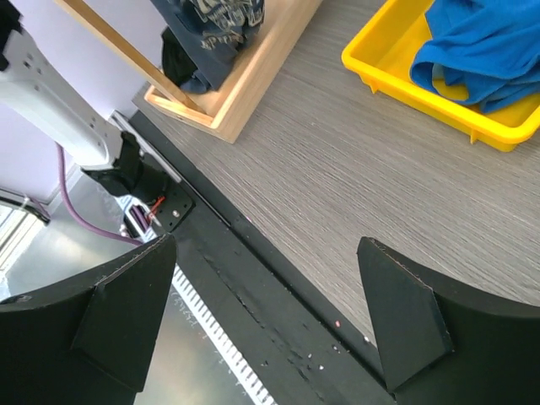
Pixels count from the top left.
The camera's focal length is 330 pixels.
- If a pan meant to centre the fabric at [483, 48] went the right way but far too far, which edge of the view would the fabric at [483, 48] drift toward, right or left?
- left
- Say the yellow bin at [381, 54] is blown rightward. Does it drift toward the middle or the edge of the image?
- the edge
